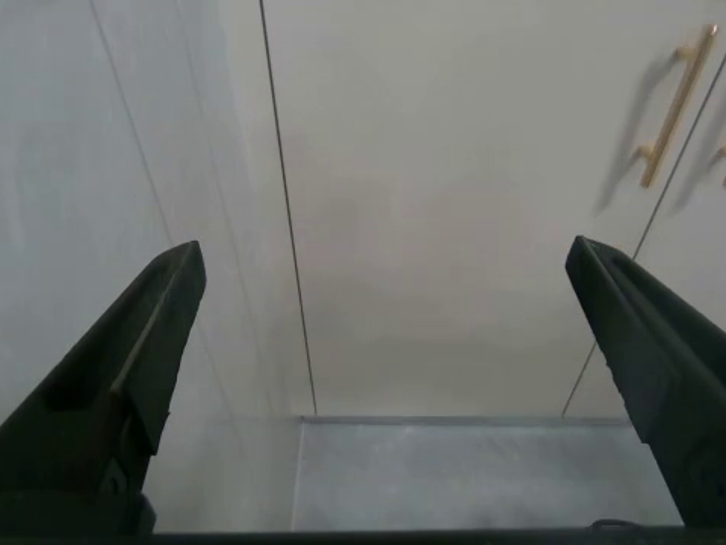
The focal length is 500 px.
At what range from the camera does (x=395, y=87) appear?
0.44m

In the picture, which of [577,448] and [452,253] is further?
[577,448]

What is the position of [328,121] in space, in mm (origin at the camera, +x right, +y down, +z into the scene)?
(-32, -140, 458)

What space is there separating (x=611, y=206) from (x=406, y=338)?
0.975ft

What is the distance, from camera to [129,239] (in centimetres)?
24.7

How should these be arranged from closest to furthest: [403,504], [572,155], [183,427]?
[183,427] → [572,155] → [403,504]

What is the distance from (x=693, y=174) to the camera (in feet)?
1.63

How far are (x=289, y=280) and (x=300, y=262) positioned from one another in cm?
3.4

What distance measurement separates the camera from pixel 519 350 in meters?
0.69

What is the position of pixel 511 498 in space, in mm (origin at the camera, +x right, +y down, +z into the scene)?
(242, 367, 790)

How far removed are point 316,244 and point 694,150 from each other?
39.4cm

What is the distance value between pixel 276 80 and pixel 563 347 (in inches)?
20.14

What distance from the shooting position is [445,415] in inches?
31.31

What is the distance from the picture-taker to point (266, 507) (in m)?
0.60

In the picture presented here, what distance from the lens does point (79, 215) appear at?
20.6 centimetres

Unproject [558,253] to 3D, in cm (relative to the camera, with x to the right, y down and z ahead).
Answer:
(22.5, -2.2, 56.7)

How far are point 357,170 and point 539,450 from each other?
0.62 meters

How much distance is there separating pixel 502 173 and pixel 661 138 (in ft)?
0.48

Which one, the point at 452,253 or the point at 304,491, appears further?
the point at 304,491

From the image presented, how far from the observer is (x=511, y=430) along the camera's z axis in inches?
34.24

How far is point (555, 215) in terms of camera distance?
532 millimetres

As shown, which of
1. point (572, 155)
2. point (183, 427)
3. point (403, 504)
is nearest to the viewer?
point (183, 427)

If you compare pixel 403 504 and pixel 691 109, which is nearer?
pixel 691 109
